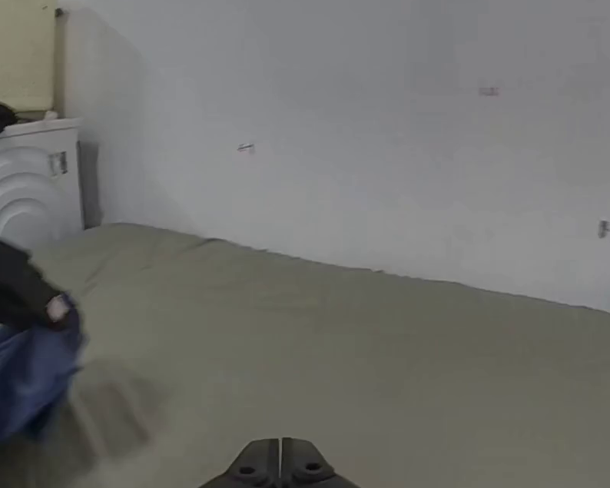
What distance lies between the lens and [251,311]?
81.4 cm

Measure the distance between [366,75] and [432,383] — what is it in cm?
77.4

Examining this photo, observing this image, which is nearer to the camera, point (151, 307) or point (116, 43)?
point (151, 307)

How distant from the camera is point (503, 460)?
45.3 cm

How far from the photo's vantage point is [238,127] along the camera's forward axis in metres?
1.22

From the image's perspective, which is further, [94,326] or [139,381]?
[94,326]

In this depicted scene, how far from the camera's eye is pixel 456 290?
0.98m

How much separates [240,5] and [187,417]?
1.09 meters

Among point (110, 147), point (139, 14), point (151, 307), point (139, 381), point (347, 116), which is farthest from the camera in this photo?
point (110, 147)

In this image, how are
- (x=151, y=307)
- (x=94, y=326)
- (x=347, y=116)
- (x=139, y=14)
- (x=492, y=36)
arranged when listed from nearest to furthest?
(x=94, y=326) < (x=151, y=307) < (x=492, y=36) < (x=347, y=116) < (x=139, y=14)

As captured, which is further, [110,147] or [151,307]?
[110,147]

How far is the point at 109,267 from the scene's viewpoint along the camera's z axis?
0.97 meters

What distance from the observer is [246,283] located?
3.089 ft

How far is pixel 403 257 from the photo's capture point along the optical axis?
1.13 metres

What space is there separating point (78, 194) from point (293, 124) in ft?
2.57

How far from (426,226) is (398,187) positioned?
0.12 metres

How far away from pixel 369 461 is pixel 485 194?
30.08 inches

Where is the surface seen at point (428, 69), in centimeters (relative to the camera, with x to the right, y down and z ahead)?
(30.5, -42.8, 99.4)

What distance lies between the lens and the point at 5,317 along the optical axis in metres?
0.30

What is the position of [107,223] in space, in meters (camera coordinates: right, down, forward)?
(-0.703, -0.078, 1.454)

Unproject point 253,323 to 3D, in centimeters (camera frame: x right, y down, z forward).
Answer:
(-9.1, 14.1, 76.5)

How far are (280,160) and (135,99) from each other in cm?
57.6

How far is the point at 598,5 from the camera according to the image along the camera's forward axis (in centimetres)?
79.0
